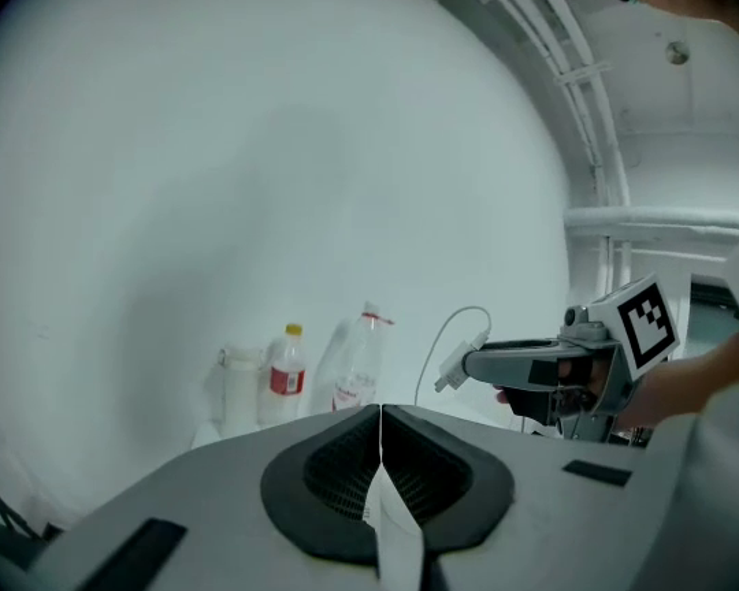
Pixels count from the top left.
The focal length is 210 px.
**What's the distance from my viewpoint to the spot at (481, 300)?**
27.4in

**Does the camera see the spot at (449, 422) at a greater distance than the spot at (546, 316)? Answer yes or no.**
no

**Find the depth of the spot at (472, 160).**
24.2in

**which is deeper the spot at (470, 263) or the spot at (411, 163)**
the spot at (470, 263)

